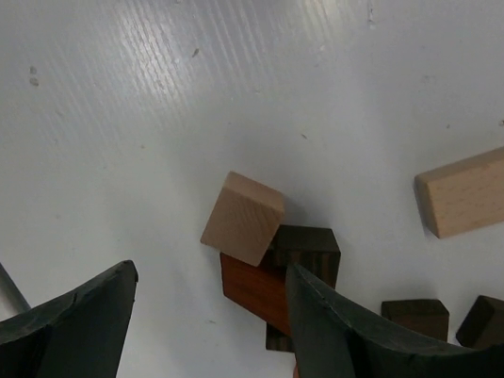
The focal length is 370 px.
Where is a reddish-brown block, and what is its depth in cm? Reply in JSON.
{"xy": [257, 287], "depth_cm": 18.6}
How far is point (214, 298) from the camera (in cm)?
21.9
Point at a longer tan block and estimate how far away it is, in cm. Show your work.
Pixel: (466, 195)
Endpoints: (464, 160), (482, 227)
Apparent size = sqrt((482 - 464)^2 + (227 - 160)^2) = 69 px
Physical size: about 3.1 cm
Depth = focal length * physical size / apparent size = 370 * 3.1 / 69 = 16.6 cm
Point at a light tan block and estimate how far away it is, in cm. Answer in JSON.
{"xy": [247, 214], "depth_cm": 16.5}
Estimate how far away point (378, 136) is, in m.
0.17
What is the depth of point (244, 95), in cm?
17.5
